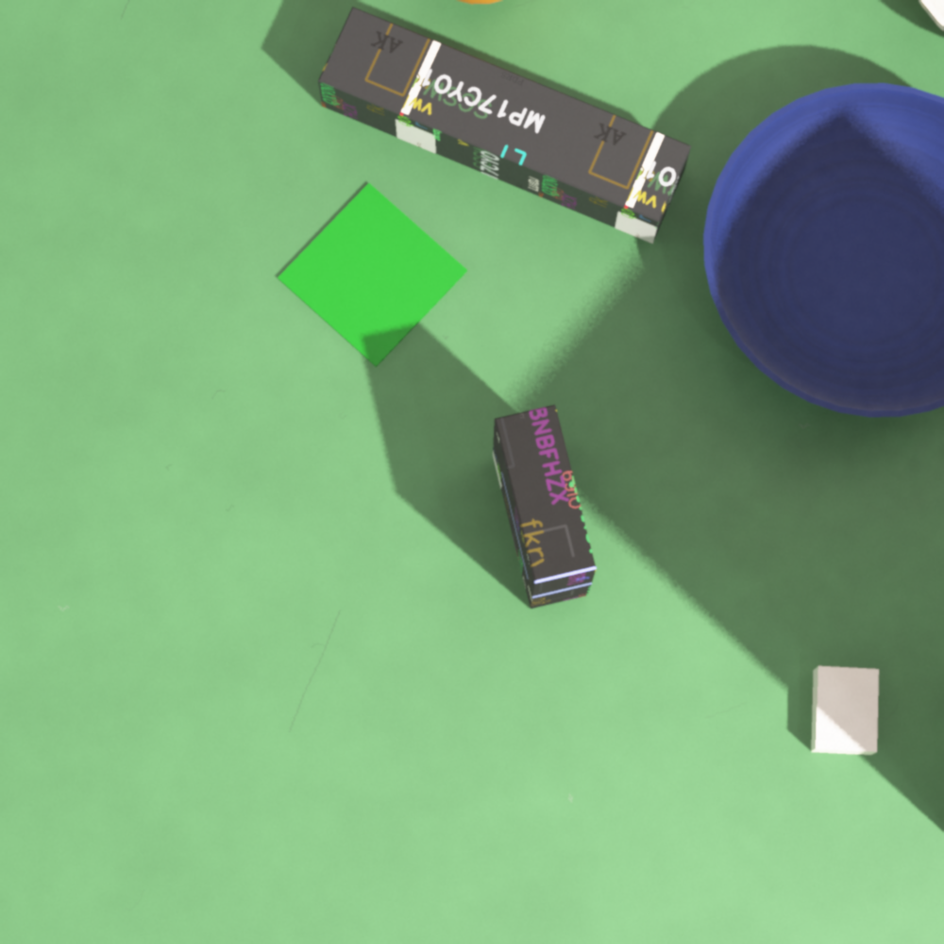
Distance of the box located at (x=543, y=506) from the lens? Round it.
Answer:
Approximately 1.2m
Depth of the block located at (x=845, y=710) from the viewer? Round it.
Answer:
Approximately 1.2m
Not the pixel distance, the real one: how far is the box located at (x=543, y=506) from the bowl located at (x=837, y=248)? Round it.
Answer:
Approximately 0.2m
